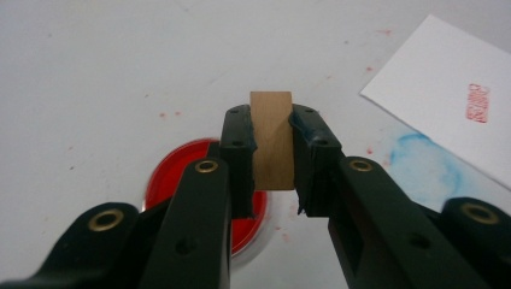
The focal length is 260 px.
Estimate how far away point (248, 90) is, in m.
0.208
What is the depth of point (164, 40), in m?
0.233
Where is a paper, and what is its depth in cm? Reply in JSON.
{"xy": [447, 90], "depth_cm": 19.9}
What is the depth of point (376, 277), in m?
0.057
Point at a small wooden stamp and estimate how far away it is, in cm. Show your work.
Location: (274, 137)
Endpoints: (270, 91), (273, 189)
Span in pixels = √((273 - 270)² + (189 - 91)²) = 98 px
Physical span ≈ 4.1 cm
Depth = focal length × physical span / span in pixels = 260 × 4.1 / 98 = 10.9 cm
